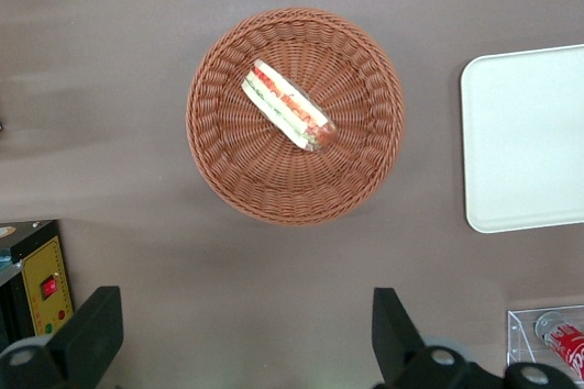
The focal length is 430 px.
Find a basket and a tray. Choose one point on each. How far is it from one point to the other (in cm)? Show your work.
Basket: at (281, 184), depth: about 63.6 cm
Tray: at (547, 112), depth: about 62.3 cm
Gap in the image plane: about 40.5 cm
Depth gap = 63.6 - 62.3 = 1.3 cm
Distance = sqrt(gap in the image plane^2 + depth gap^2) = sqrt(40.5^2 + 1.3^2) = 40.5 cm
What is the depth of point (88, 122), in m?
0.632
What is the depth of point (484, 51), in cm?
60.9
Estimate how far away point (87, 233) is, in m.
0.663
